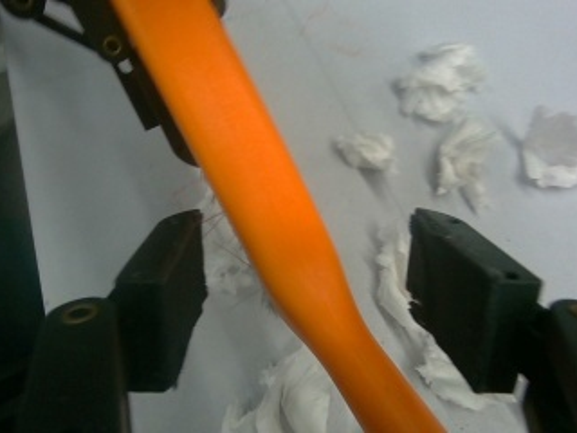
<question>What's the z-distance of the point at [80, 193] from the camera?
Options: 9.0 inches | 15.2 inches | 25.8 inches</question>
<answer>9.0 inches</answer>
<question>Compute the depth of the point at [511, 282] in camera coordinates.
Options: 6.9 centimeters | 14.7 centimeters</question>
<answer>6.9 centimeters</answer>
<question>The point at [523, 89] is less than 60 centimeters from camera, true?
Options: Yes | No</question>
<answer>Yes</answer>
